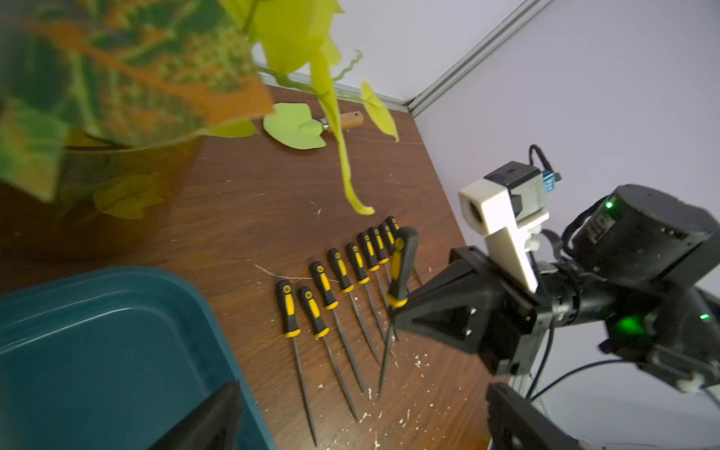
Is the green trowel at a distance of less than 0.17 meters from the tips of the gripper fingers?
No.
